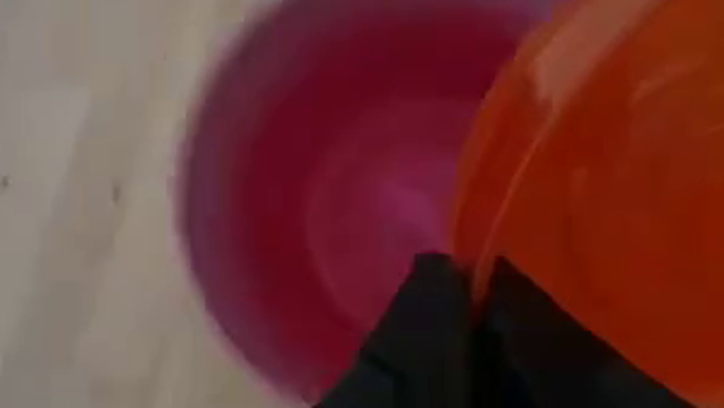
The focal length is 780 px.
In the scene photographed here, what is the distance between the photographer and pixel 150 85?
420 millimetres

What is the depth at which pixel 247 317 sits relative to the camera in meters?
0.266

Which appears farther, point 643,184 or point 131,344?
point 131,344

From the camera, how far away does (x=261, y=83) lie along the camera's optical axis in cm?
28.4

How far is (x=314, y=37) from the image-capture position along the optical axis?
28.7 centimetres

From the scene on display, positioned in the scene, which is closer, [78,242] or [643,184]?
[643,184]

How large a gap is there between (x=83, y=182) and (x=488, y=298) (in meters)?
0.361

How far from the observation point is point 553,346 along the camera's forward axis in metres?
0.076

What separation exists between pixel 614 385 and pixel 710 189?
3.37 inches

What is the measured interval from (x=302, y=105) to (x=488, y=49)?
73mm

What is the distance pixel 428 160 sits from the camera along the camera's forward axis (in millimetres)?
302

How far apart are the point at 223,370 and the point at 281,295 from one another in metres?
0.102

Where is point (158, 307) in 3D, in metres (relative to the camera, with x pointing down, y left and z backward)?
(0.049, 0.097, -0.381)

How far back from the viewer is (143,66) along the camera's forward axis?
424mm

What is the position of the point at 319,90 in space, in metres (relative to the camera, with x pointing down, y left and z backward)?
(-0.043, 0.016, -0.293)

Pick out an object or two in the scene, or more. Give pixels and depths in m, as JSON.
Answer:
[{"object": "pink-red bowl", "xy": [327, 172], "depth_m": 0.297}]

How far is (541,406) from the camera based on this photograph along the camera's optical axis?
68 millimetres

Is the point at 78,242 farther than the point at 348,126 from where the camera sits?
Yes
